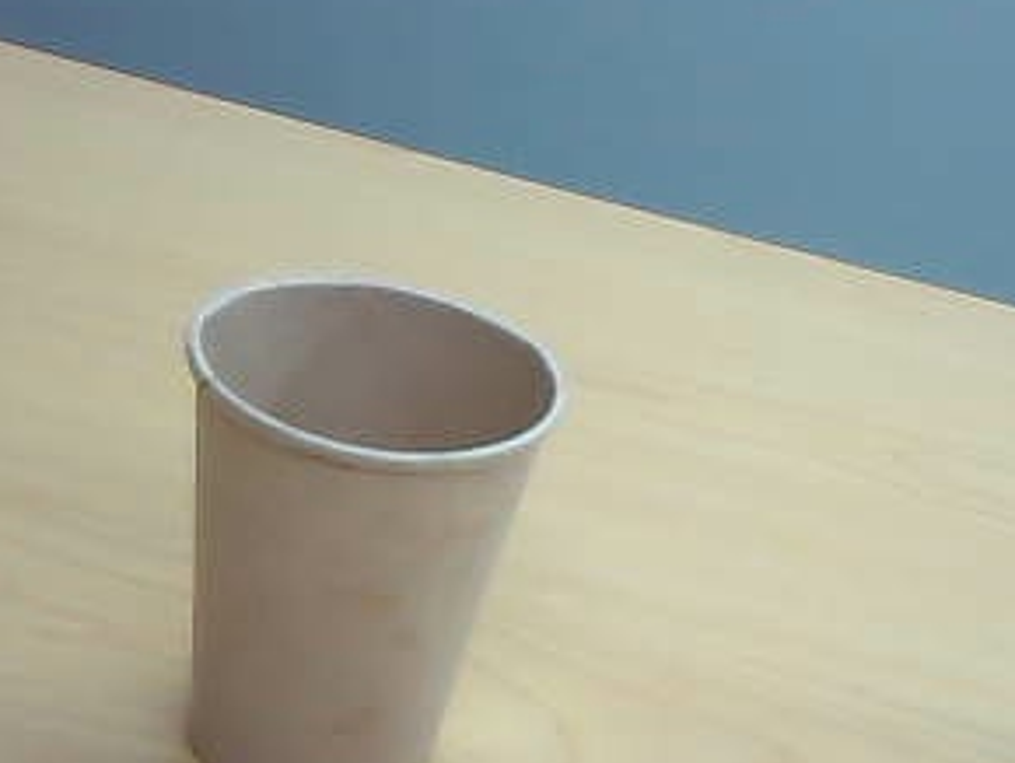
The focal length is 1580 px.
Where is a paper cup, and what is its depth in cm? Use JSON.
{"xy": [372, 418], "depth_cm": 34.8}
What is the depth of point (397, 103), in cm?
70.7
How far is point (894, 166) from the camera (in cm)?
71.0
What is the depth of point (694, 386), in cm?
56.5
